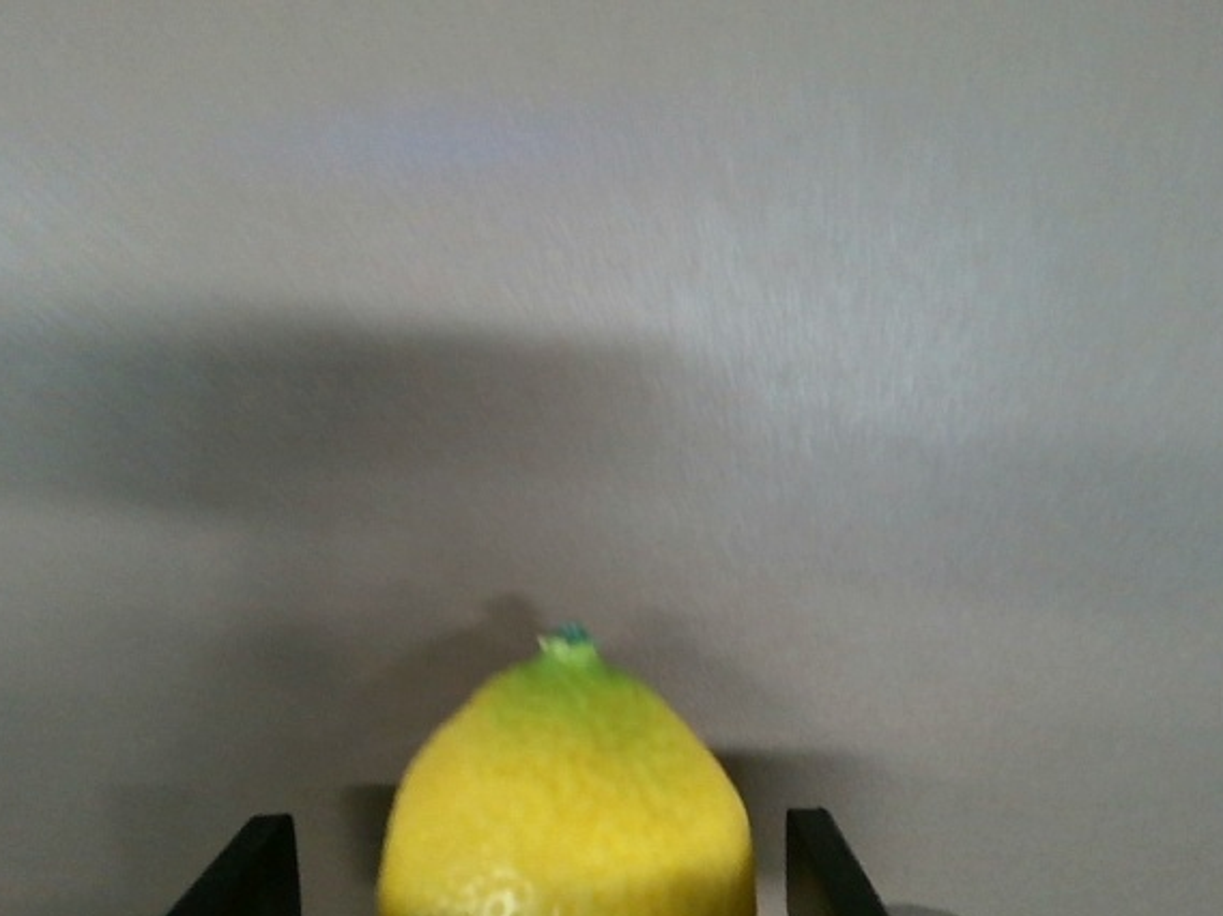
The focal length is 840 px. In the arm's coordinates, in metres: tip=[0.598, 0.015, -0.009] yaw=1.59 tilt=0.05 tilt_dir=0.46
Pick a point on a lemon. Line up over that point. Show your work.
Lemon: pixel (568, 863)
Where the gripper would land: (543, 822)
Offset right in the picture ~ 0.005 m
Offset up in the picture ~ 0.024 m, ignoring height (the point only appears below the landing spot because of the viewpoint)
Picture right, in the arm's axes = (cos(yaw), sin(yaw)) = (cos(1.59), sin(1.59)) = (-0.019, 1.000)
Picture up, in the arm's axes = (-sin(yaw), cos(yaw)) = (-1.000, -0.019)
Move = offset right * picture right + offset up * picture up = 0.005 * (-0.019, 1.000) + 0.024 * (-1.000, -0.019) = (-0.024, 0.005) m
Target = tip + move = (0.598, 0.015) + (-0.024, 0.005) = (0.574, 0.020) m
Distance to move = sqrt((-0.024)**2 + 0.005**2) = 0.025 m
Lined up before moving (within 0.02 m)? 0.025 >= 0.02, so no
